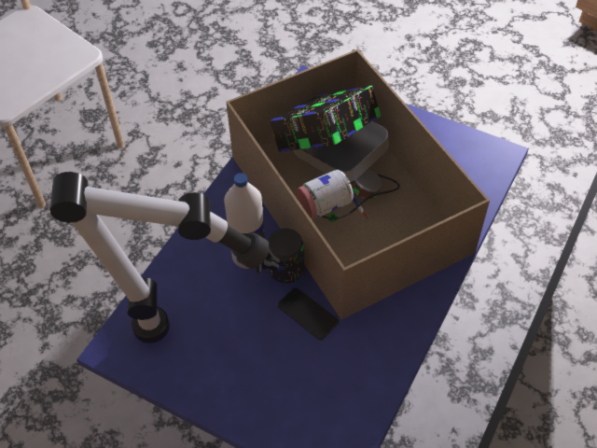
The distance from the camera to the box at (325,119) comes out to 2.1 m.
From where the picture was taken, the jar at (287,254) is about 2.0 m away.
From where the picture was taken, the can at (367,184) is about 2.2 m away.
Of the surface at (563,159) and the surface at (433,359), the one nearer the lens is the surface at (433,359).
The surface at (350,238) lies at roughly 2.2 m from the camera.
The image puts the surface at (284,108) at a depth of 2.3 m.
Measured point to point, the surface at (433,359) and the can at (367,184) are 0.7 m apart.
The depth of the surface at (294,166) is 2.4 m.
